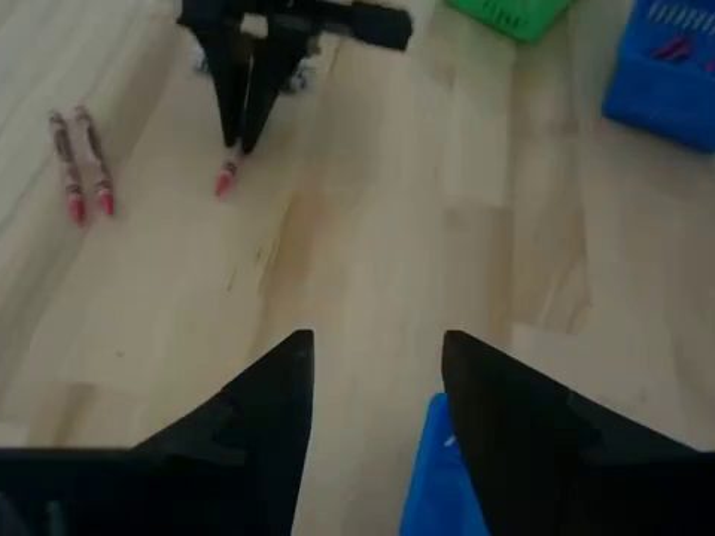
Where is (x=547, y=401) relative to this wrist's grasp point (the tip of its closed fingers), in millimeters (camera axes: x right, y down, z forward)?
(22, 0, -37)

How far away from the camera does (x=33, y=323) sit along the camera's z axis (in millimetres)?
250

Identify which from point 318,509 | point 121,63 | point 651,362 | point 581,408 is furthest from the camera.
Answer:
point 121,63

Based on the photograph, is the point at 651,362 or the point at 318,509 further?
the point at 651,362

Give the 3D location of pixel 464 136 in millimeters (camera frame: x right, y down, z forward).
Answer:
(74, -92, 339)

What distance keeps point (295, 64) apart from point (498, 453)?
25.9cm

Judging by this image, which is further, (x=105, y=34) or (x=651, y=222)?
(x=105, y=34)

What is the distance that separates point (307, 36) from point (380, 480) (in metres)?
0.238

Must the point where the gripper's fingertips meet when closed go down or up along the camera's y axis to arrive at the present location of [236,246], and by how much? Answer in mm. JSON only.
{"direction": "up", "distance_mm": 33}

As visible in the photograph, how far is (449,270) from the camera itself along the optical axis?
0.287m

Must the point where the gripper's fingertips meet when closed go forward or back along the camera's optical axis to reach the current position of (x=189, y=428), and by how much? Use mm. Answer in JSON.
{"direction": "back", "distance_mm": 48}

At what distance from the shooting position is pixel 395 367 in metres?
0.256

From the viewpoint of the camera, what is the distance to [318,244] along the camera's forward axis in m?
0.288

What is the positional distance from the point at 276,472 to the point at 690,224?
34.4 centimetres

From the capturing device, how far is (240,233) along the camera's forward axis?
0.942 ft

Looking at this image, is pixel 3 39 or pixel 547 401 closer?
pixel 547 401

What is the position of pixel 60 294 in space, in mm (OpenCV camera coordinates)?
(-164, 14, 259)

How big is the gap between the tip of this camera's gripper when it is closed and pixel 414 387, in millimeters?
150

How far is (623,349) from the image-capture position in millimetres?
272

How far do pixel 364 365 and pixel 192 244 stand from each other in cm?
12.2

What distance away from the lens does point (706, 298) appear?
0.293 metres

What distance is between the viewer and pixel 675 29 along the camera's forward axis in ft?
1.325

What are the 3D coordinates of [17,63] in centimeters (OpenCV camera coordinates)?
(-24.7, -14.9, 34.0)

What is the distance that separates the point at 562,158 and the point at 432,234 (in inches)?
4.61

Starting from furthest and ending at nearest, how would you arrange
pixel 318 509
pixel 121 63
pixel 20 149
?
pixel 121 63, pixel 20 149, pixel 318 509

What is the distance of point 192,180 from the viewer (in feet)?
0.992

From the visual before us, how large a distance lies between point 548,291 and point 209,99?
0.260m
